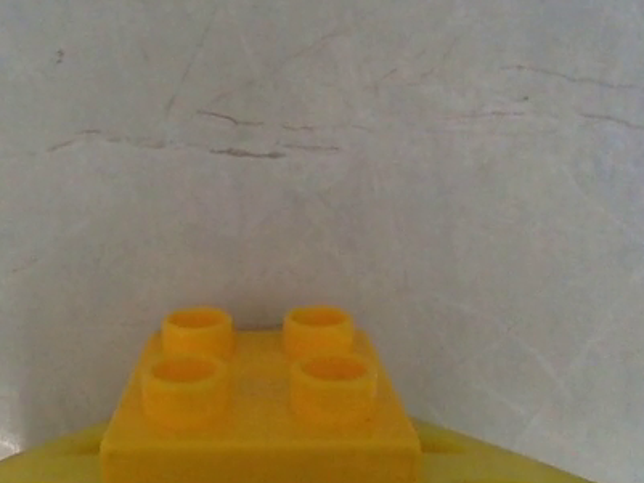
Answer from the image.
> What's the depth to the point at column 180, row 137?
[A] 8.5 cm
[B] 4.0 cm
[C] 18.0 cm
[A] 8.5 cm
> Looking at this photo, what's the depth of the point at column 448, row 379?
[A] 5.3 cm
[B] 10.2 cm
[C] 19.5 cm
[B] 10.2 cm
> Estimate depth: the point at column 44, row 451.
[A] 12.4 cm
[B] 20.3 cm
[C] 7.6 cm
[C] 7.6 cm
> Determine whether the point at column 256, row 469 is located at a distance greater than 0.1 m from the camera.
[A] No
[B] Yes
[A] No
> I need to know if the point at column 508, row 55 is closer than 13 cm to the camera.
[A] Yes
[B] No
[A] Yes
